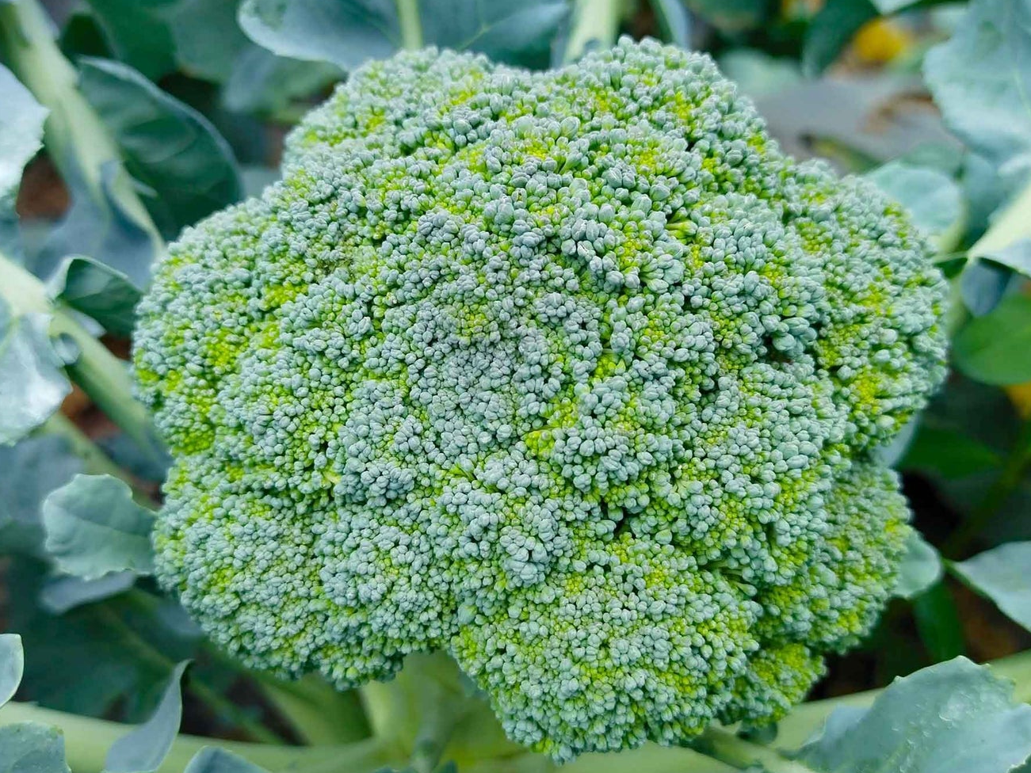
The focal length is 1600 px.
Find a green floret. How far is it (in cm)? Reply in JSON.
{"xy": [546, 398], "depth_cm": 30.9}
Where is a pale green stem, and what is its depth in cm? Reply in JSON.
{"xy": [67, 111], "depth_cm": 36.9}
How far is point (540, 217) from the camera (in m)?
0.305
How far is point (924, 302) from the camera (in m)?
0.327
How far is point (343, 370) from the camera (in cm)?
31.5
